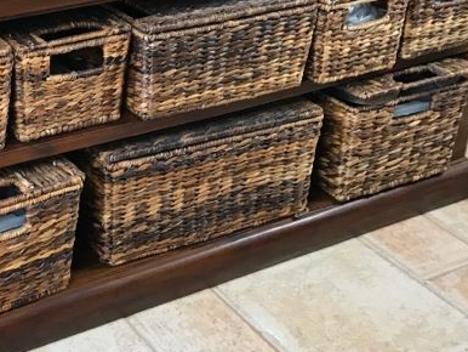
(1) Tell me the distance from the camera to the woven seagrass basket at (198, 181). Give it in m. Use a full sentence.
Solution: The z-distance from the camera to the woven seagrass basket at (198, 181) is 2.47 meters.
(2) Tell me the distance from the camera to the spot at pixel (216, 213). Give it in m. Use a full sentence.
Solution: The z-distance from the camera to the spot at pixel (216, 213) is 2.52 meters.
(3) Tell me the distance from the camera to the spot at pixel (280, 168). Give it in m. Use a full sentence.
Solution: The z-distance from the camera to the spot at pixel (280, 168) is 2.55 meters.
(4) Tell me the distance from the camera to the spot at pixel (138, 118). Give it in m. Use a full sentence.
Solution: The z-distance from the camera to the spot at pixel (138, 118) is 2.37 meters.
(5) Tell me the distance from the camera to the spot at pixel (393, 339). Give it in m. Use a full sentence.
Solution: The z-distance from the camera to the spot at pixel (393, 339) is 2.42 meters.
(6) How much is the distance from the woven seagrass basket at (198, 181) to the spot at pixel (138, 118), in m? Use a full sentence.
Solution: A string stretched from the woven seagrass basket at (198, 181) to the spot at pixel (138, 118) would measure 0.19 meters.
